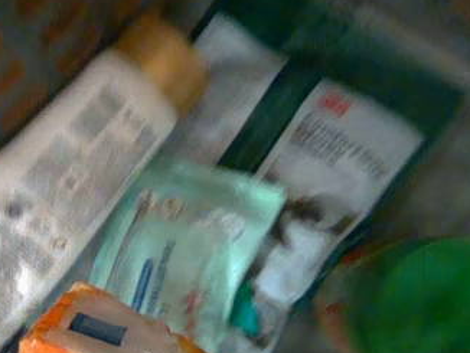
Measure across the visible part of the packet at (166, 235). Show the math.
True span ≈ 7.2 cm
Edge pixels: (115, 212), (245, 271)
Span in pixels = √((245 − 115)² + (271 − 212)²) = 143 px
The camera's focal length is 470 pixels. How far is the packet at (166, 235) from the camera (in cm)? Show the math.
Distance from the camera = focal length × true span ÷ span in pixels = 470 × 7.2 ÷ 143 = 23.7 cm
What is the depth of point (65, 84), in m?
0.22
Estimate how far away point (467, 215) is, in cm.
25.6
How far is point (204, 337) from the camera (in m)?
0.22
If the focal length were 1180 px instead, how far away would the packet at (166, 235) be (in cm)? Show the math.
Distance from the camera = focal length × true span ÷ span in pixels = 1180 × 7.2 ÷ 143 = 59.4 cm
